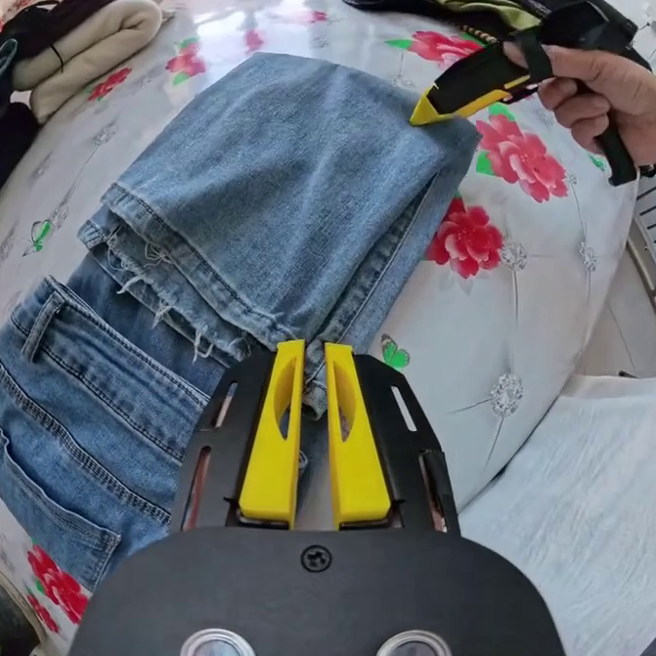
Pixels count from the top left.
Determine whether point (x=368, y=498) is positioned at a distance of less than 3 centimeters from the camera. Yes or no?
No.
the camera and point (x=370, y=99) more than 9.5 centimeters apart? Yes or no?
Yes.
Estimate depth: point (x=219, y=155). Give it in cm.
I'd say 16.2 centimeters.
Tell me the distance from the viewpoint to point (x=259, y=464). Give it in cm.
The camera is 6.8 centimeters from point (x=259, y=464).
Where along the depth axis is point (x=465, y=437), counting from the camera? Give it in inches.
Point (x=465, y=437) sits about 6.8 inches away.
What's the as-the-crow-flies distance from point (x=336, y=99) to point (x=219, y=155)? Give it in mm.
I get 100 millimeters.
